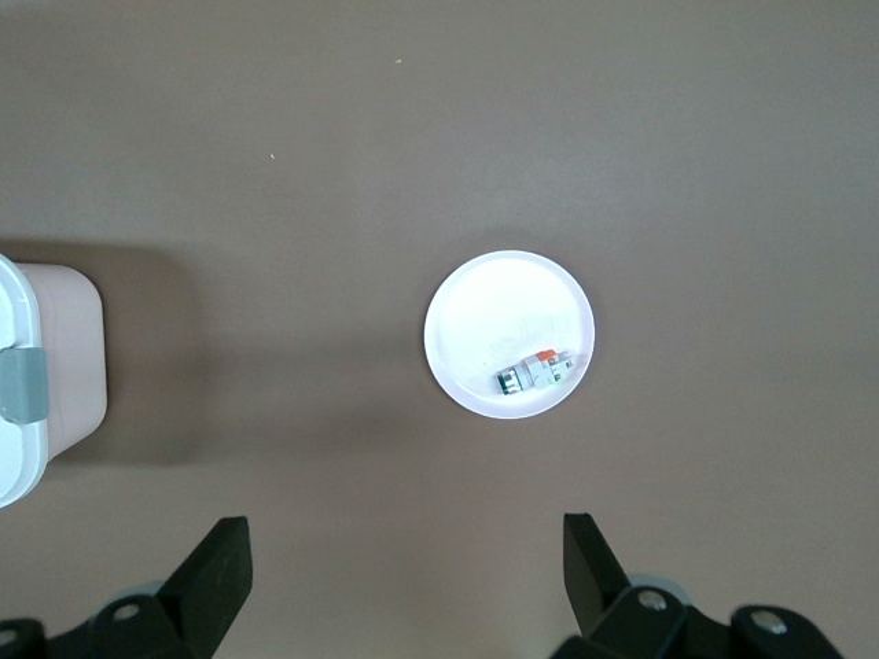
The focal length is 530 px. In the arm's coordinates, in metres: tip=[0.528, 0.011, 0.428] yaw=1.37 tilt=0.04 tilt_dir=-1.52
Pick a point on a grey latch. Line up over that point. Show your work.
Grey latch: pixel (22, 364)
Going straight down, the gripper lands at: (443, 337)
Offset right in the picture ~ -0.351 m
Offset up in the picture ~ 0.002 m
Picture right, in the arm's axes = (cos(yaw), sin(yaw)) = (cos(1.37), sin(1.37)) = (0.199, 0.980)
Picture up, in the arm's axes = (-sin(yaw), cos(yaw)) = (-0.980, 0.199)
Move = offset right * picture right + offset up * picture up = -0.351 * (0.199, 0.980) + 0.002 * (-0.980, 0.199) = (-0.072, -0.344) m
New position = tip + move = (0.528, 0.011) + (-0.072, -0.344) = (0.456, -0.333) m
Distance to move = sqrt((-0.072)**2 + (-0.344)**2) = 0.351 m
Already lined up (within 0.02 m)? 0.351 >= 0.02, so no
